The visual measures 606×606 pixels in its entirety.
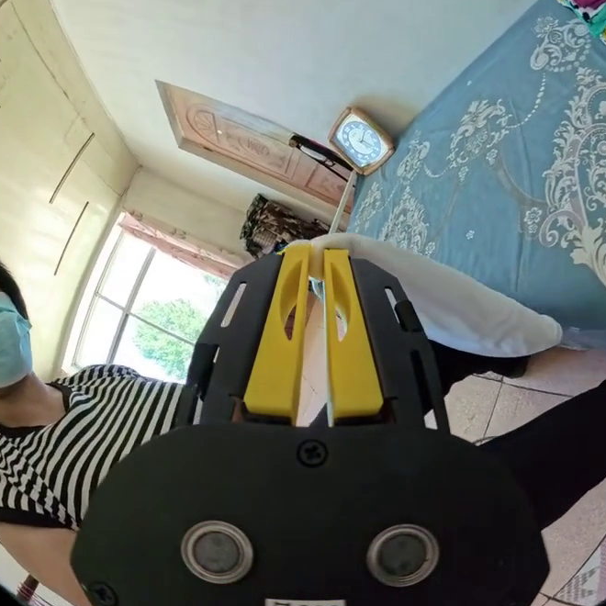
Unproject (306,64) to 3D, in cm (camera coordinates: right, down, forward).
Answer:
(1.1, -134.1, 104.9)

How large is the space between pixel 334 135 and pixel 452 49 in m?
1.009

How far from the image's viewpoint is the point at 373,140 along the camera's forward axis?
54.37 inches

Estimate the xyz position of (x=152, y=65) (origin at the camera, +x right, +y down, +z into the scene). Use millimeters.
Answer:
(-1265, -1829, 1259)

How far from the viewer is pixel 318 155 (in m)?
1.881

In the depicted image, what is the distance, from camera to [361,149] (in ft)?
4.972

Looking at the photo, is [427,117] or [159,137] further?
[159,137]

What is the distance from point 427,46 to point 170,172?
3.932m

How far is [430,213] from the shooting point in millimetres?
810

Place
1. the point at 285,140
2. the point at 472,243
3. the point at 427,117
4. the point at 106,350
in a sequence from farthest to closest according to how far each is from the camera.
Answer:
the point at 106,350
the point at 285,140
the point at 427,117
the point at 472,243

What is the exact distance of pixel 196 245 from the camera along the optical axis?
12.202ft

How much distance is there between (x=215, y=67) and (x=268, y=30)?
58.5 centimetres

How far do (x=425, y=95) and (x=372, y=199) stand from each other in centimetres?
70.2

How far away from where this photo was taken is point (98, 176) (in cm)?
268.8

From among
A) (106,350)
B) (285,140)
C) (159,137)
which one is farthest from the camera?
(106,350)

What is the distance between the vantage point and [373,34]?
73.1 cm

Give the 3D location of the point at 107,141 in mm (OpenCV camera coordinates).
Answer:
(-2764, -2066, 2461)

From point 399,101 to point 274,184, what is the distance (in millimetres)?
1995

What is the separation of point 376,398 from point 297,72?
1.744m

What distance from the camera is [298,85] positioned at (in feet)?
4.054

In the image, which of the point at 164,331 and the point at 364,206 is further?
the point at 164,331

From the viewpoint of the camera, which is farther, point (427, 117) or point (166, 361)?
point (166, 361)

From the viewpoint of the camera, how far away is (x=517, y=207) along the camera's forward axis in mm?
442
